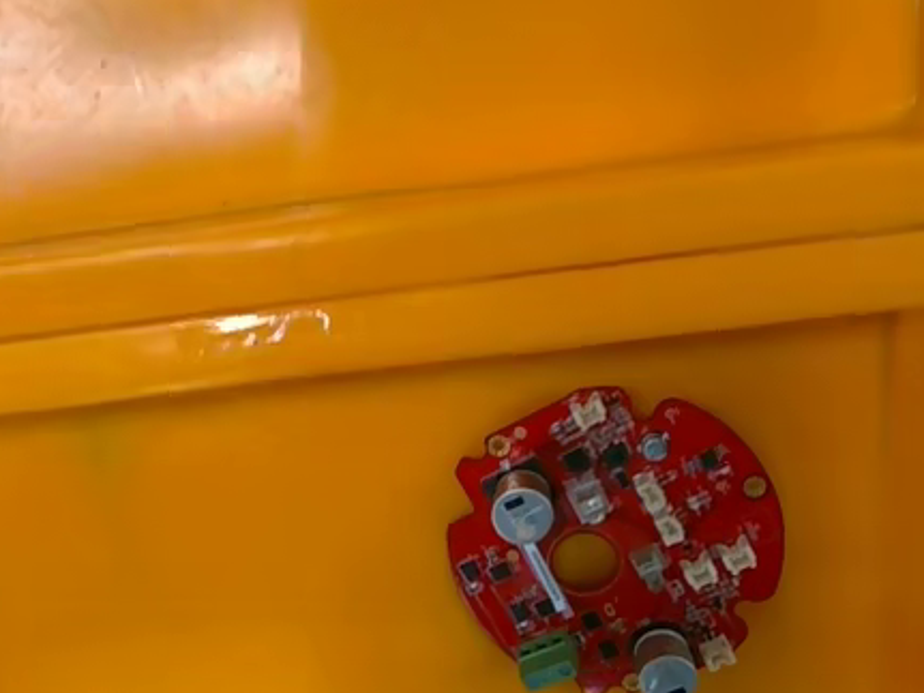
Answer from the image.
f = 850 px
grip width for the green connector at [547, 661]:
1.8 centimetres
